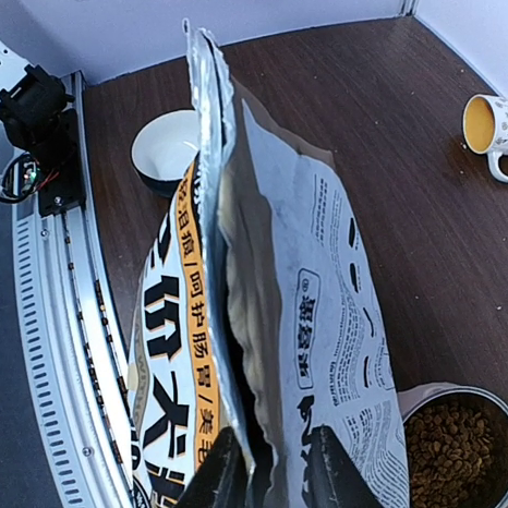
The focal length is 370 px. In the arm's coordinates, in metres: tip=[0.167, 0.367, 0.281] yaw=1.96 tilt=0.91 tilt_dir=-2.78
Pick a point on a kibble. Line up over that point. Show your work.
Kibble: pixel (448, 436)
Spot straight below the gripper: (277, 442)
Offset right in the image ≈ 0.155 m
Offset up in the image ≈ -0.018 m
Image right, in the arm's axes = (cos(yaw), sin(yaw)) = (cos(1.96), sin(1.96)) = (-0.379, 0.925)
Image up, in the arm's axes = (-sin(yaw), cos(yaw)) = (-0.925, -0.379)
Move = offset right × image right + offset up × image up = 0.155 × (-0.379, 0.925) + (-0.018) × (-0.925, -0.379) = (-0.042, 0.150) m
New position = tip + move = (0.167, 0.367) + (-0.042, 0.150) = (0.125, 0.517) m
Distance to move = √((-0.042)² + 0.150²) = 0.156 m
Lined up before moving (within 0.02 m)? 0.156 ≥ 0.02, so no
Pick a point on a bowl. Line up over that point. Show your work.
Bowl: pixel (165, 148)
Spot straight below the gripper: (277, 442)
Offset right in the image ≈ -0.133 m
Offset up in the image ≈ 0.334 m
Image right, in the arm's axes = (cos(yaw), sin(yaw)) = (cos(1.96), sin(1.96)) = (-0.379, 0.925)
Image up, in the arm's axes = (-sin(yaw), cos(yaw)) = (-0.925, -0.379)
Move = offset right × image right + offset up × image up = -0.133 × (-0.379, 0.925) + 0.334 × (-0.925, -0.379) = (-0.259, -0.250) m
New position = tip + move = (0.167, 0.367) + (-0.259, -0.250) = (-0.092, 0.117) m
Distance to move = √((-0.259)² + (-0.250)²) = 0.360 m
Lined up before moving (within 0.02 m)? 0.360 ≥ 0.02, so no
